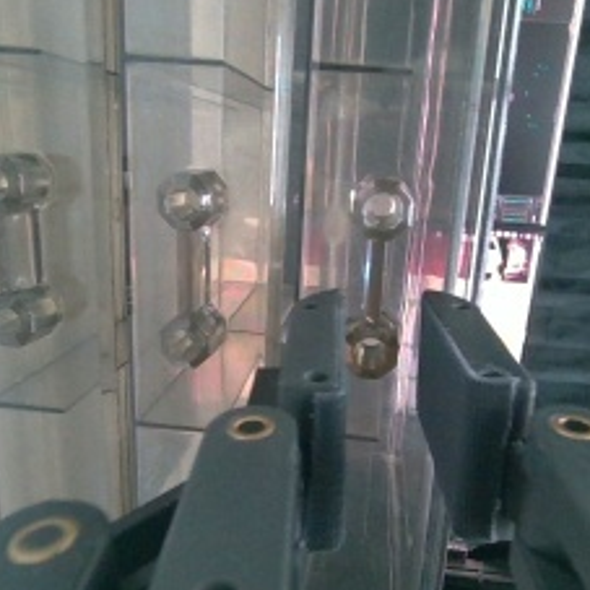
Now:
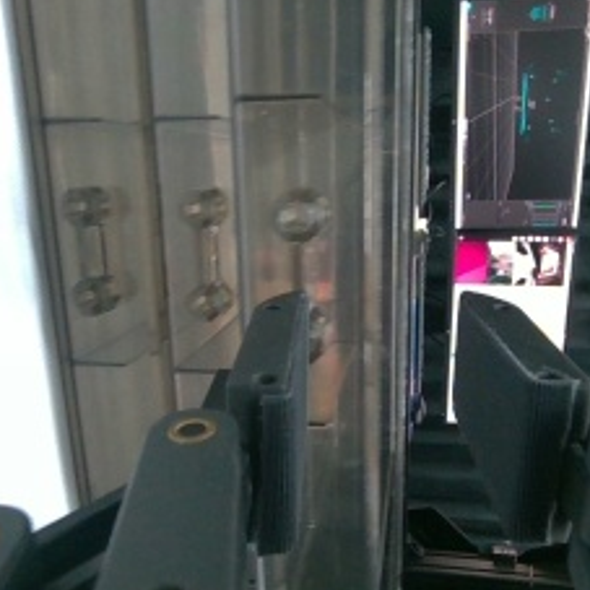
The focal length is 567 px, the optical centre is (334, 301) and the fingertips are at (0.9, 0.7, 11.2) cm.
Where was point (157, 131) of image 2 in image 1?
[127, 77]
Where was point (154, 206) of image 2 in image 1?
[117, 189]
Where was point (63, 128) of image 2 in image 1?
out of view
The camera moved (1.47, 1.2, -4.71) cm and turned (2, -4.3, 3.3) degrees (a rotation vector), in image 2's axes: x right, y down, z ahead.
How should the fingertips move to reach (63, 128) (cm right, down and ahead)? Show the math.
Match in image 1: out of view, so can't triangulate
Depth ≈ 14.7 cm
Right of the camera = (x − centre x) × depth / focal length = (63 − 334) × 14.7 / 567 = -7.0 cm
Down from the camera = (y − centre y) × depth / focal length = (128 − 301) × 14.7 / 567 = -4.5 cm
From the fingertips = (right, down, depth) − fingertips = (-7.0, -4.5, 14.7) − (0.9, 0.7, 11.2) = (-7.9, -5.2, 3.5) cm
If I closed now, would that point be between the fingertips? no
